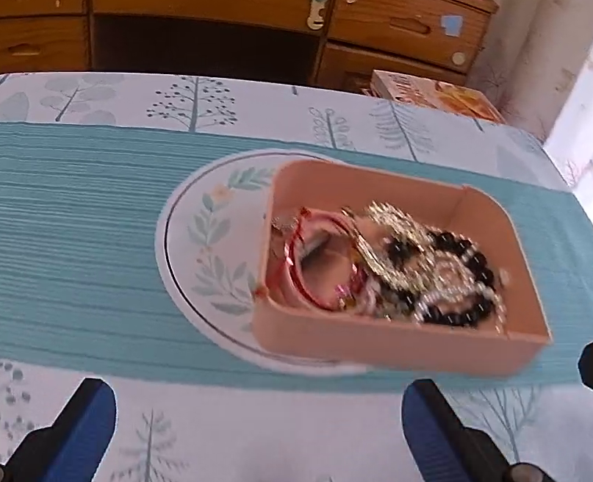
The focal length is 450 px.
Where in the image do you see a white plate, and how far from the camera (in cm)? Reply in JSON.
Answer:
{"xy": [199, 244], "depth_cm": 29.0}

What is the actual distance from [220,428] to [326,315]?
7.8 cm

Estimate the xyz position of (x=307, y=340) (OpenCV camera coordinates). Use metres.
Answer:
(0.006, 0.052, 0.234)

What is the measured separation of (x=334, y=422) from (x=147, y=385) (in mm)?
101

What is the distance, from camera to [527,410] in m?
0.248

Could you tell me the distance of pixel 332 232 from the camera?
0.286 m

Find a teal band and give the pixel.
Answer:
(15, 251)

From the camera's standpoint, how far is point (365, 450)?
217mm

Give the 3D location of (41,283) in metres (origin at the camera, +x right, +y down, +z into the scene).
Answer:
(-0.155, 0.025, 0.244)

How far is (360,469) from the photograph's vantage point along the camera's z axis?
20.9cm

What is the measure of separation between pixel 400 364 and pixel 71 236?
8.72 inches

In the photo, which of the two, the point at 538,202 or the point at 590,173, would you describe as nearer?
the point at 538,202

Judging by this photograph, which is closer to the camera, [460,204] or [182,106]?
[460,204]

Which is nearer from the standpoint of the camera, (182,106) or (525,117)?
(182,106)

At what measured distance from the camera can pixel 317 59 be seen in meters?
0.884

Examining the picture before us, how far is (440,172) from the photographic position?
1.320 ft

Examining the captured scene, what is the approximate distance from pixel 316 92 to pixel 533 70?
562mm

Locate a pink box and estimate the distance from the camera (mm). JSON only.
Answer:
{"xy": [390, 343], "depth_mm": 234}

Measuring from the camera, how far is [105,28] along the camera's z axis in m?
0.817

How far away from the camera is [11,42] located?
792mm
